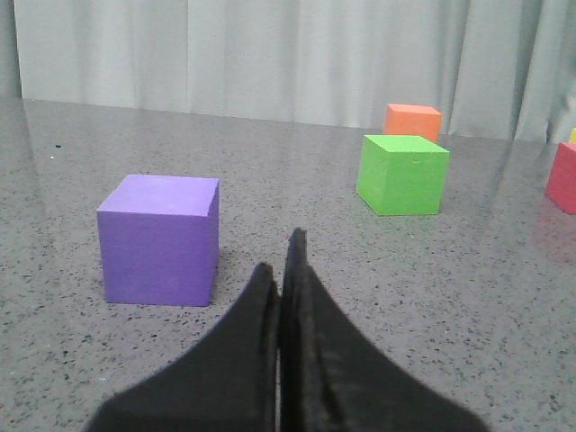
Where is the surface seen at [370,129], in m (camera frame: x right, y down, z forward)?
(0.138, -0.113, 0.747)

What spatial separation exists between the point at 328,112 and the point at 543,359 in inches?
22.02

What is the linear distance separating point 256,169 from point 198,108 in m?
0.299

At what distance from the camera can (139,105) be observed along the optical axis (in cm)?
76.0

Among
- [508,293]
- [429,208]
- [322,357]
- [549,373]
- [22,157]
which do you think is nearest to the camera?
[322,357]

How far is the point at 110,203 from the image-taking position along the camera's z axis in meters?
0.248

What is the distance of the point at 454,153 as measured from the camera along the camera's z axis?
24.96 inches

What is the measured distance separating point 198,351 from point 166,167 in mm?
436

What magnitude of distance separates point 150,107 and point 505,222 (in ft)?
1.922

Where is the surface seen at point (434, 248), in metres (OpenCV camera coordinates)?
(0.116, 0.042, 0.353)

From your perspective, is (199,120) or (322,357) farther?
(199,120)

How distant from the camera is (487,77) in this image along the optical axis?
2.313 ft

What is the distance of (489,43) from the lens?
0.685 m

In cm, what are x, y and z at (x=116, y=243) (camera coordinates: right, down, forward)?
(-9.6, 2.6, 24.7)

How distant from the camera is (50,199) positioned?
39.0 centimetres

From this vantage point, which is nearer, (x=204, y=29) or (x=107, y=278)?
(x=107, y=278)

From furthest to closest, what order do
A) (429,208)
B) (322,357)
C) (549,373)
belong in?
1. (429,208)
2. (549,373)
3. (322,357)

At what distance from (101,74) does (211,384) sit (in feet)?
2.566

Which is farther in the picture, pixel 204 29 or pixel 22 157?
pixel 204 29

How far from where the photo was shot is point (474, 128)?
73.8cm

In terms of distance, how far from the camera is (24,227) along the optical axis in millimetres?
339

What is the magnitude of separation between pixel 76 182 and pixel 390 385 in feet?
1.409

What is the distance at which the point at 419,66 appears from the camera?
71.2cm
